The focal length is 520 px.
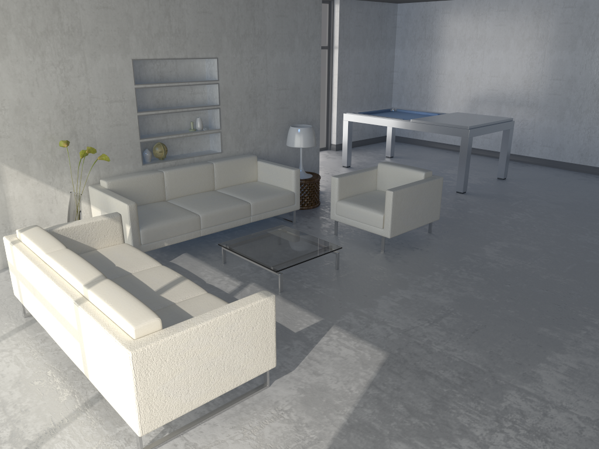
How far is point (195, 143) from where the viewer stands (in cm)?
562

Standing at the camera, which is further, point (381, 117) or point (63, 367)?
point (381, 117)

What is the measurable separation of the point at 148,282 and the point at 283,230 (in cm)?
172

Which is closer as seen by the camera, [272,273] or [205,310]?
[205,310]

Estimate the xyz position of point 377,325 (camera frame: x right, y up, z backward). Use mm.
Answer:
(530, -689, -3523)

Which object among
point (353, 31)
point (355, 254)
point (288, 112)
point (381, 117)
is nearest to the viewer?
point (355, 254)

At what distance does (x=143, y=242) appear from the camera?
4306 millimetres

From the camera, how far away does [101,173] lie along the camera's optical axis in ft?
15.7

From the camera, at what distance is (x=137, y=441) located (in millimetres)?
2392

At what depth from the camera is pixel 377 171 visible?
5353mm

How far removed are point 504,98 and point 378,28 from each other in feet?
8.34

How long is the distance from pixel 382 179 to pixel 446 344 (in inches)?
92.7

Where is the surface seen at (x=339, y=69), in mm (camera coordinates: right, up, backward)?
(682, 2634, -8832)

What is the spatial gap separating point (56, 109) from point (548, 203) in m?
5.44

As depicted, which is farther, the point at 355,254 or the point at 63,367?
the point at 355,254

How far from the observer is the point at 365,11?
29.2 ft

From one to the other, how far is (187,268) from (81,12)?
2311 millimetres

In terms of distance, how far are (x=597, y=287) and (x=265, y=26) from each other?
13.4 ft

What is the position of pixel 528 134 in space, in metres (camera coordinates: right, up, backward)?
(3.63, 1.42, -8.22)

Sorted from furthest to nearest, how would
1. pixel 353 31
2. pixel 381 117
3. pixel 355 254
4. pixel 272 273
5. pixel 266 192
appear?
pixel 353 31, pixel 381 117, pixel 266 192, pixel 355 254, pixel 272 273

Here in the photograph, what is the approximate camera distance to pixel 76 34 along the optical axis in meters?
4.35

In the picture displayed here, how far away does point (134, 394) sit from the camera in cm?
223

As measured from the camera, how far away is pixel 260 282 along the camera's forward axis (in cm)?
417
